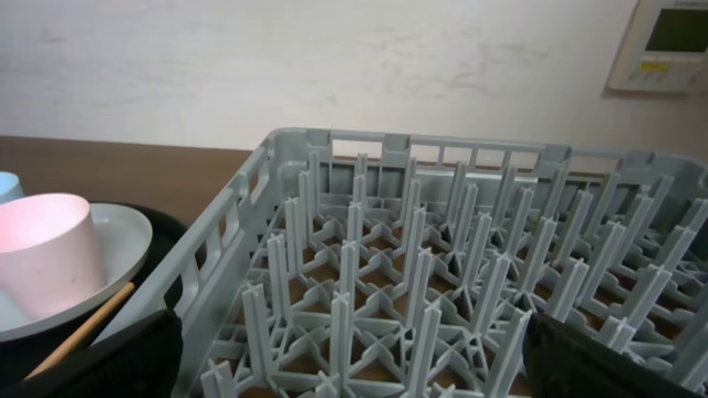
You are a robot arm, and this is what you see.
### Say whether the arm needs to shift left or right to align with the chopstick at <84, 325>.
left

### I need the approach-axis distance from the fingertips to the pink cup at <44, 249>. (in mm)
148 mm

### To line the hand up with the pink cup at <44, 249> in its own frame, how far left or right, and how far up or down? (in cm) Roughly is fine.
left by 23 cm; down by 7 cm

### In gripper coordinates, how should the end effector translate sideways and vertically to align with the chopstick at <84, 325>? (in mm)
left by 212 mm; down by 138 mm

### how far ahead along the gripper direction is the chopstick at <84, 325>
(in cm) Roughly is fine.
14 cm

